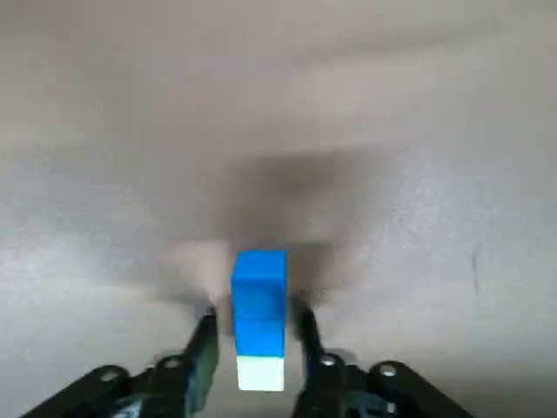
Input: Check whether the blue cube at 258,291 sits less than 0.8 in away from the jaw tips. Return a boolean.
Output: False
